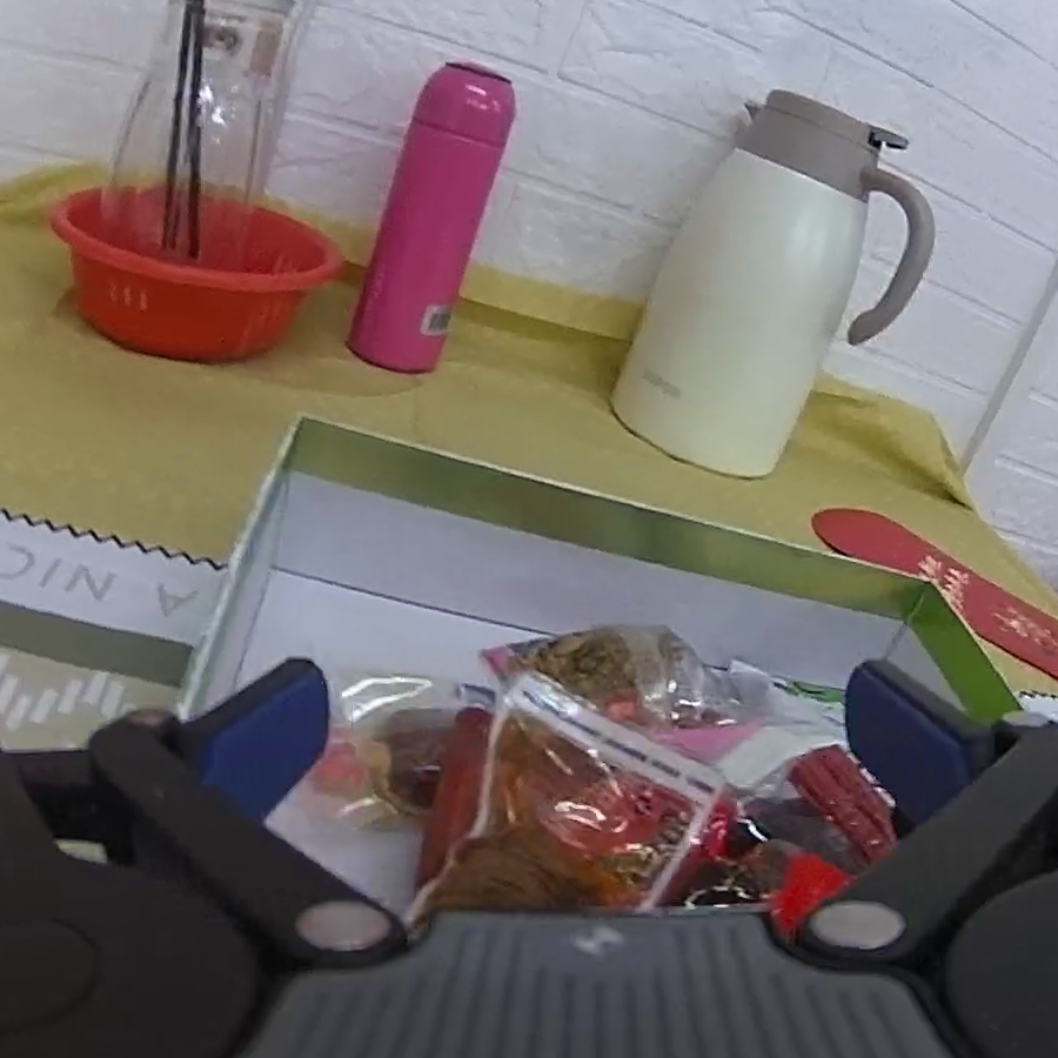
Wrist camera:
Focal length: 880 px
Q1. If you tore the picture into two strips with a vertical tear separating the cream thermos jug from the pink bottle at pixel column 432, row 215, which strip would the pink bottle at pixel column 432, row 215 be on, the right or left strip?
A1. left

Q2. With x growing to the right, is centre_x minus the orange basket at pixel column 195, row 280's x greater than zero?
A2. yes

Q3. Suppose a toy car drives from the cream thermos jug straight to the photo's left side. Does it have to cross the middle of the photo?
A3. yes

